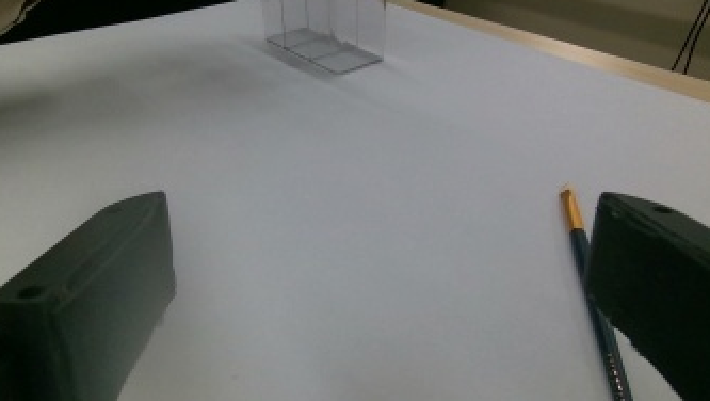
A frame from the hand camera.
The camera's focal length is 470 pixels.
Operator: I want to know how far point (65, 24) is from the camera.
1. 34.3 cm 2. 72.4 cm
Robot: 2. 72.4 cm
Operator: I want to know how far point (210, 261) is from the camera.
1. 112.5 cm 2. 38.8 cm 3. 22.8 cm 4. 66.1 cm
Robot: 3. 22.8 cm
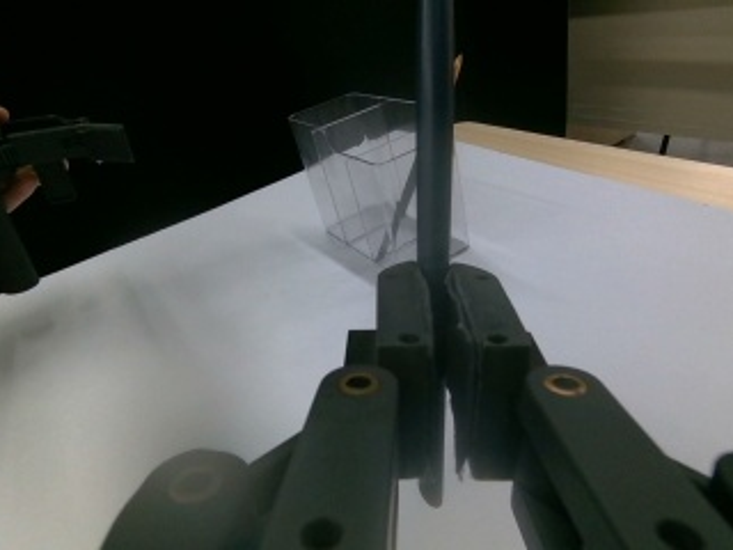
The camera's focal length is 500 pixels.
Operator: I want to know how far point (324, 271) is from the camera.
1. 37.4 cm 2. 23.2 cm
Robot: 1. 37.4 cm
Operator: I want to know how far point (113, 491) is from the camera.
1. 43.3 cm 2. 24.7 cm
Robot: 2. 24.7 cm
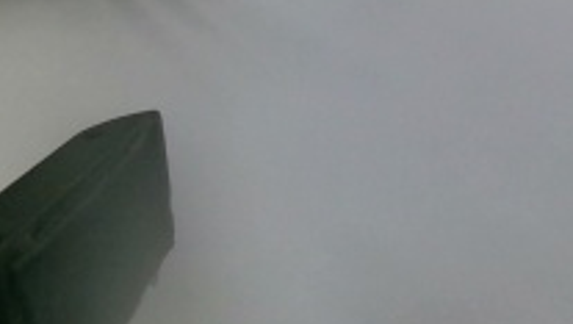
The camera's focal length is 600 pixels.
Operator: I want to know how far point (170, 1) is from the camera.
1. 20.4 cm 2. 65.0 cm 3. 116.2 cm 4. 36.4 cm
Robot: 4. 36.4 cm
Operator: I want to know how far point (433, 117) is from the camera.
1. 44.4 cm 2. 25.6 cm
Robot: 2. 25.6 cm
